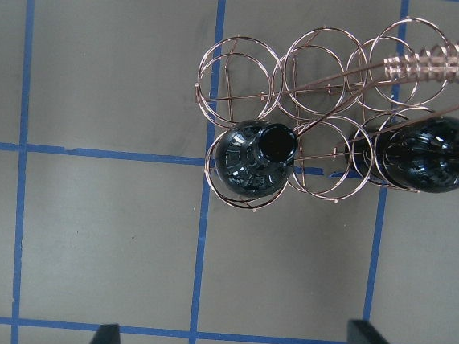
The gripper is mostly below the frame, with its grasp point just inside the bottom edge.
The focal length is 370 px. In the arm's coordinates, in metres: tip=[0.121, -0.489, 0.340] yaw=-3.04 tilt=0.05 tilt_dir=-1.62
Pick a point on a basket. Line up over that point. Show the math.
Basket: at (306, 72)
Going straight down, the gripper lands at: (211, 226)
Offset right in the image ~ 0.127 m
Offset up in the image ~ 0.200 m
Image right, in the arm's axes = (cos(yaw), sin(yaw)) = (cos(-3.04), sin(-3.04)) = (-0.995, -0.101)
Image up, in the arm's axes = (-sin(yaw), cos(yaw)) = (0.101, -0.995)
Move = offset right * image right + offset up * image up = 0.127 * (-0.995, -0.101) + 0.200 * (0.101, -0.995) = (-0.106, -0.212) m
Target = tip + move = (0.121, -0.489) + (-0.106, -0.212) = (0.015, -0.701) m
Distance to move = sqrt((-0.106)**2 + (-0.212)**2) = 0.237 m
Lined up already (within 0.02 m)? 0.237 >= 0.02, so no
